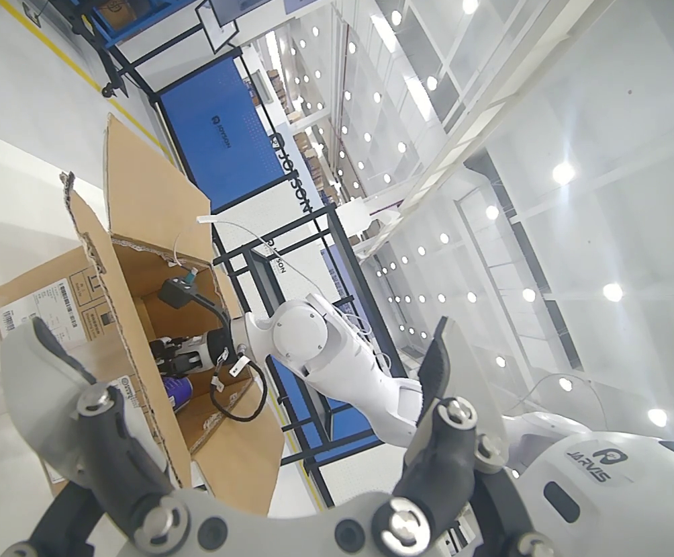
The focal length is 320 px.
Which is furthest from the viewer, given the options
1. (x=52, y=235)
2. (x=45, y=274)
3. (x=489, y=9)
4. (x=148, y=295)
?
(x=489, y=9)

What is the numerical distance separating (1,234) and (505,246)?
5730mm

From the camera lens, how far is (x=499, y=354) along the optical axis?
19.120 ft

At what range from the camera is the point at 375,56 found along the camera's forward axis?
4.976 m

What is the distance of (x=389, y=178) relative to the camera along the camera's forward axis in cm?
611.4

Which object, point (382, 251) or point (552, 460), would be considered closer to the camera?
point (552, 460)

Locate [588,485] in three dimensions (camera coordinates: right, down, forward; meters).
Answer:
(0.288, 0.234, 0.371)

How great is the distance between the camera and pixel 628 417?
4.550m

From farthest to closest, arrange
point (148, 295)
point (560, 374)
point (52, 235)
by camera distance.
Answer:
point (560, 374), point (148, 295), point (52, 235)

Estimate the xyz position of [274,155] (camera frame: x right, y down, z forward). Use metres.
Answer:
(-0.652, -1.278, 3.386)

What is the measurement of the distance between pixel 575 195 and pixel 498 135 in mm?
1306

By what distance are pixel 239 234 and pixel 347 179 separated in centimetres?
324.1

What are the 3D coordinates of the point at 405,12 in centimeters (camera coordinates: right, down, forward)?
(89.0, -347.6, 451.0)

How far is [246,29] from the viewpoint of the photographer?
315.0 centimetres

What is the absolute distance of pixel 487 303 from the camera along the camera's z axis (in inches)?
230.23

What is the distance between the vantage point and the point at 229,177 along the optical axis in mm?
3354

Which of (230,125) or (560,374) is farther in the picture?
(560,374)

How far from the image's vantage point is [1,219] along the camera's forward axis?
0.327 m

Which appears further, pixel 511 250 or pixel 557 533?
pixel 511 250

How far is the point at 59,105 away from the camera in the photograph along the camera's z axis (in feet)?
5.328

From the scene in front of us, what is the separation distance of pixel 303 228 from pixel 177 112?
188.1 cm

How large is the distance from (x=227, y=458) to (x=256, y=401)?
0.179m

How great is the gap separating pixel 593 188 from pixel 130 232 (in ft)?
16.412
